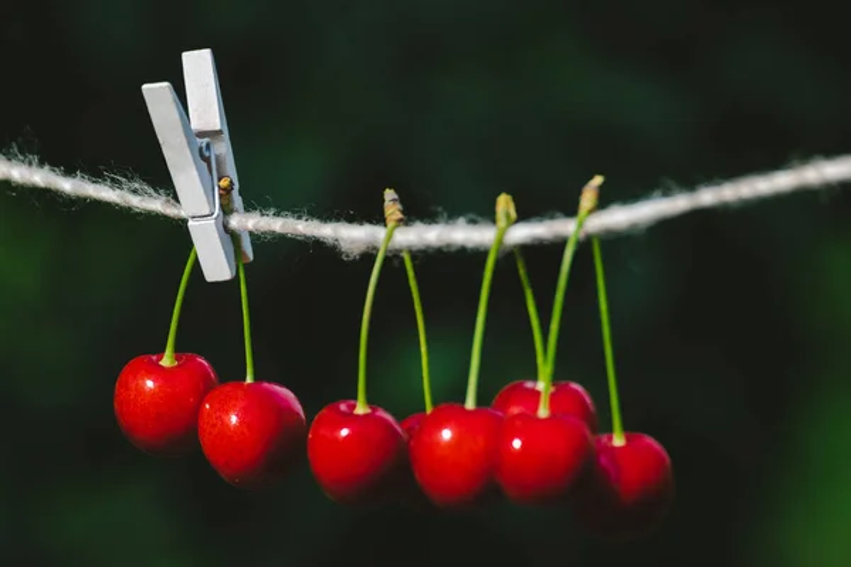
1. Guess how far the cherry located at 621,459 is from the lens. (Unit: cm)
Somewhere near 36.6 cm.
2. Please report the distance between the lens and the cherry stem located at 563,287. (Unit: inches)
The depth is 13.9 in.
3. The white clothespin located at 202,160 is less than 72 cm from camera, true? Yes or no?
Yes
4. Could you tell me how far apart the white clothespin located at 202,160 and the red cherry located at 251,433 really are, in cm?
Just about 5.9 cm.
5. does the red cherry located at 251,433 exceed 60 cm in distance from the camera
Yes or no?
No
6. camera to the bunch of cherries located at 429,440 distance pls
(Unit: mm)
Close to 364 mm.
